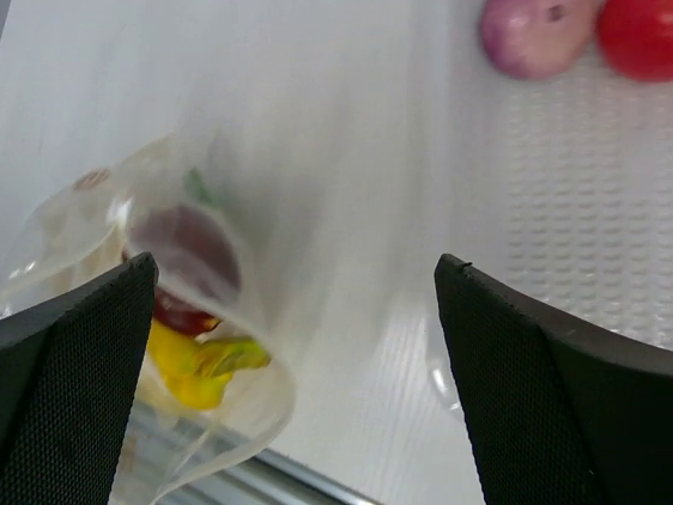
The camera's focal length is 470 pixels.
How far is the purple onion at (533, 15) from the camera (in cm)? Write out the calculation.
True size ≈ 7.2 cm
Edges: (488, 0), (591, 34)
Size in the image = √((591 - 488)² + (34 - 0)²) = 108 px
Distance = focal length × true size / size in the image = 470 × 7.2 / 108 = 31.3 cm
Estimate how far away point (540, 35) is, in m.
0.309
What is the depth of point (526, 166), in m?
0.357
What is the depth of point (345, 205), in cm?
42.6
